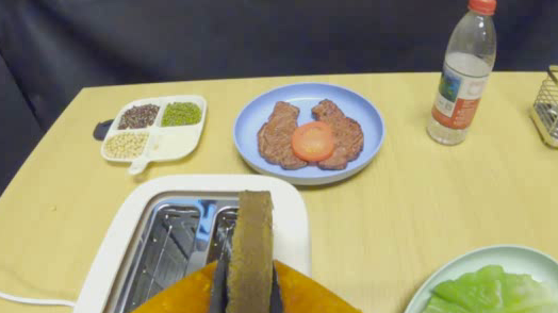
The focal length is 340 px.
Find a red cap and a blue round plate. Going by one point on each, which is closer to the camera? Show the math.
Red cap: at (482, 4), depth ~ 30.5 cm
Blue round plate: at (302, 95), depth ~ 54.7 cm
Comparison: 30.5 < 54.7
Answer: red cap
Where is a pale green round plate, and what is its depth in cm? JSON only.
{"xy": [521, 260], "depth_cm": 23.7}
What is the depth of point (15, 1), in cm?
61.0
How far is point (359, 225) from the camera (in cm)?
35.4
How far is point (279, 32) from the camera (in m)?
0.694
